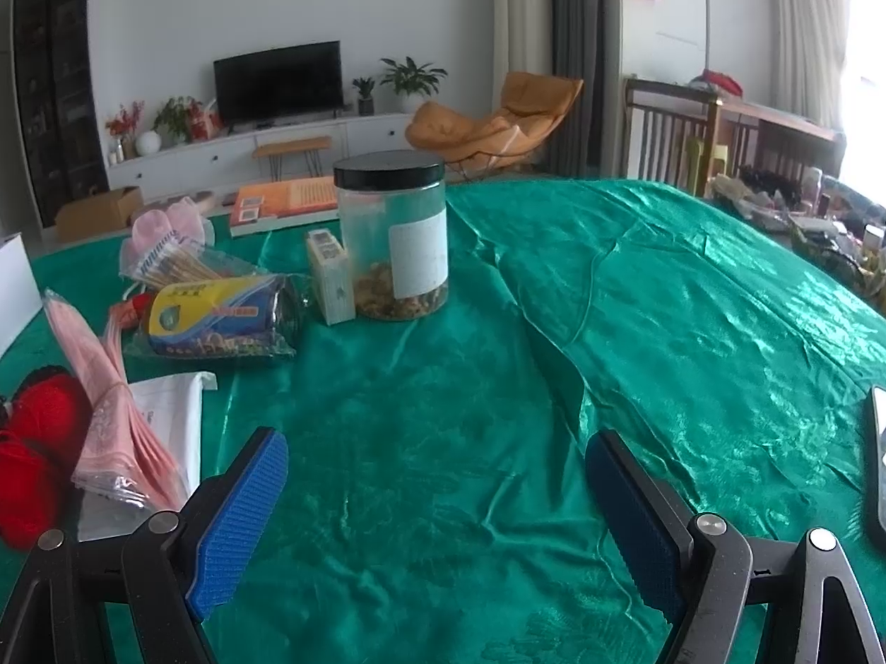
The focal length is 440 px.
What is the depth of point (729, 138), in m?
2.459
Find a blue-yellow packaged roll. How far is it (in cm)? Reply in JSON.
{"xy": [227, 317], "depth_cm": 20.0}
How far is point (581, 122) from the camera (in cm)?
267.9
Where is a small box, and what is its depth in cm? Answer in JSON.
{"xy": [94, 215], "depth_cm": 242.7}
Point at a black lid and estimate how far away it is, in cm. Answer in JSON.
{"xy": [388, 171], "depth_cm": 22.1}
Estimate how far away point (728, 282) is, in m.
0.302
